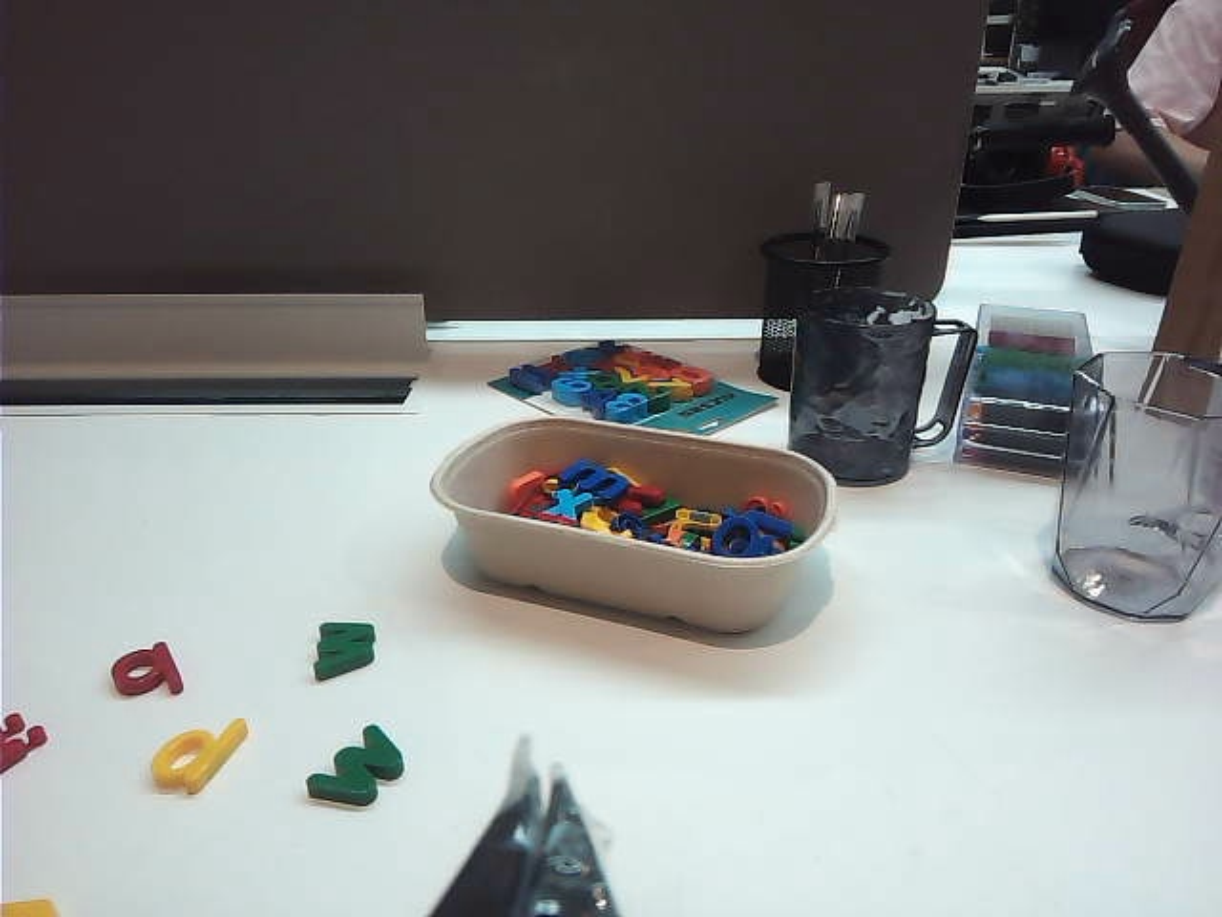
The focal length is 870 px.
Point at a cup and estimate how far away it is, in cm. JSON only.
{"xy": [863, 339], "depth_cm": 46.1}
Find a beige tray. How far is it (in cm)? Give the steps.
Pixel: (718, 593)
Opposite edges: (432, 487), (811, 550)
Span in the image = √((811 − 432)² + (550 − 487)²) = 384 px
Real span ≈ 17.3 cm
Distance from the camera = focal length × real span / span in the image = 870 × 17.3 / 384 = 39.2 cm
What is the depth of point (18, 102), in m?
0.639
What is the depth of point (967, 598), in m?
0.402
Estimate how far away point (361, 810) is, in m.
0.296
